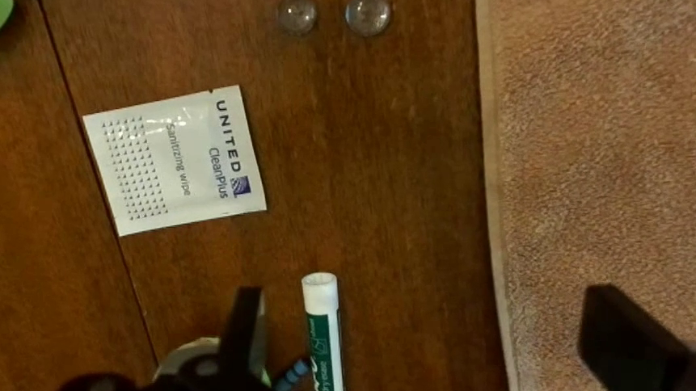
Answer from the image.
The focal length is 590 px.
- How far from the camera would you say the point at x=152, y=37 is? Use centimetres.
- 28.3 centimetres
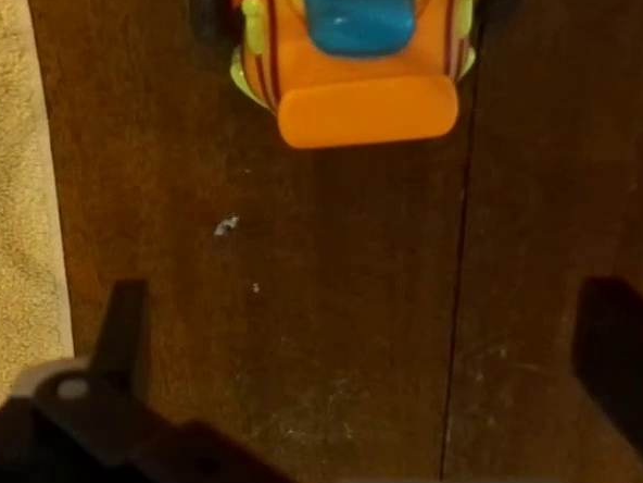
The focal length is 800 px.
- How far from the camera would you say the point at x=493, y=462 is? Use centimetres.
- 37.1 centimetres
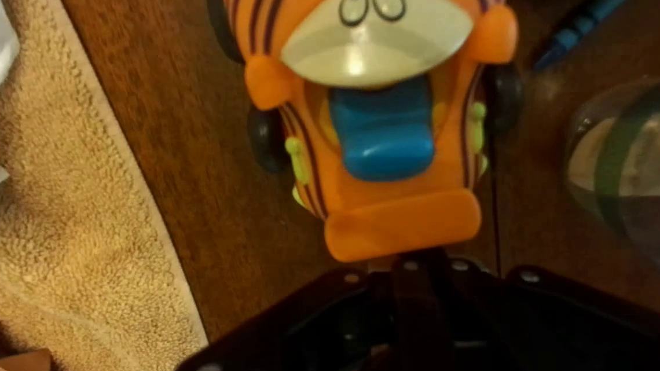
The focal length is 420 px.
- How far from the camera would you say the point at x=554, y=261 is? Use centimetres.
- 19.3 centimetres
